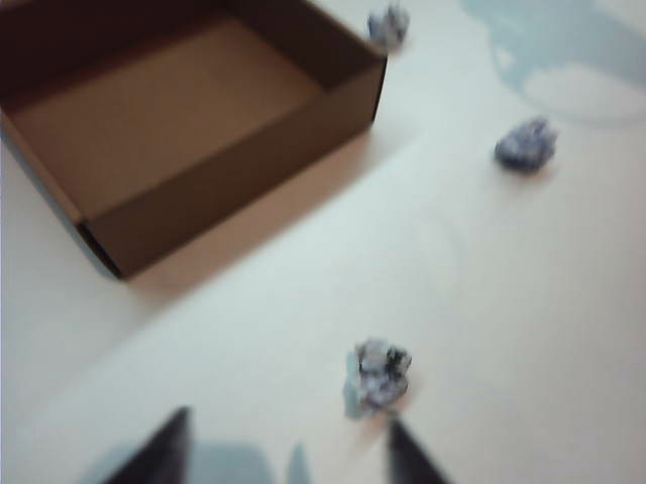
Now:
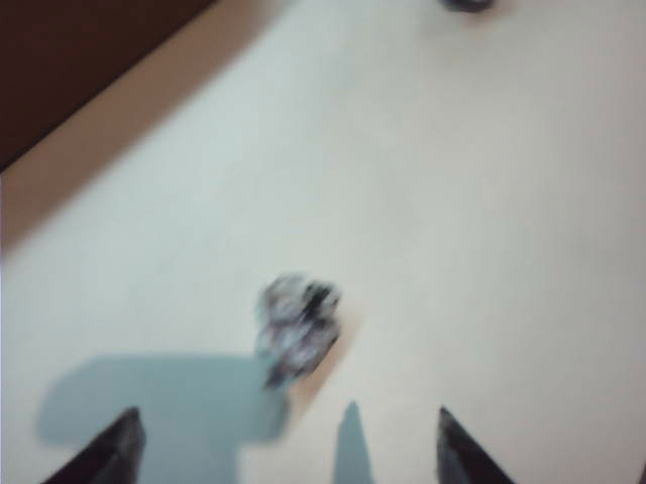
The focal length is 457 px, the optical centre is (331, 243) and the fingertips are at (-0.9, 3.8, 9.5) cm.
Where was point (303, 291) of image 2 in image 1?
[386, 351]
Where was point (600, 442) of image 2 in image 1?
out of view
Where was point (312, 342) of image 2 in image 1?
[388, 388]
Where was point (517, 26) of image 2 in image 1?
[560, 187]
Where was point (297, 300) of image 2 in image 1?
[380, 358]
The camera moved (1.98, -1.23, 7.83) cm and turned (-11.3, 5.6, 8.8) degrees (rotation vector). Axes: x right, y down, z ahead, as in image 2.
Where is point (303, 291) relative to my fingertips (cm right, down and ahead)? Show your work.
Same point in image 1: (386, 351)
Lens distortion: small
With the camera's turn undone = (386, 351) rotated by (11.3, -5.6, -8.8) degrees = (349, 253)
Parallax in x = 349 − 303 = 46 px
Pixels from centre = 349 − 331 = 18 px
Depth = (focal length × move right − pixels from centre × move ahead) / parallax = (457 × 1.98 − 18 × 7.83) / 46 = (904.86 − 140.94) / 46 = 763.92 / 46 = 16.6 cm
Right of the camera = (x − centre x) × depth / focal length = (303 − 331) × 16.6 / 457 = -1.0 cm
Down from the camera = (y − centre y) × depth / focal length = (291 − 243) × 16.6 / 457 = 1.7 cm
Offset = (right, down, depth) − fingertips = (-1.0, 1.7, 16.6) − (-0.9, 3.8, 9.5) = (-0.1, -2.1, 7.1) cm
Between the fingers? no
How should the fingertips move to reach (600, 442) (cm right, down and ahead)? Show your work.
Same point in image 1: out of view, so can't triangulate
Depth ≈ 17.6 cm
Right of the camera = (x − centre x) × depth / focal length = (600 − 331) × 17.6 / 457 = 10.4 cm
Down from the camera = (y − centre y) × depth / focal length = (442 − 243) × 17.6 / 457 = 7.7 cm
Offset = (right, down, depth) − fingertips = (10.4, 7.7, 17.6) − (-0.9, 3.8, 9.5) = (11.3, 3.9, 8.1) cm
Between the fingers? no
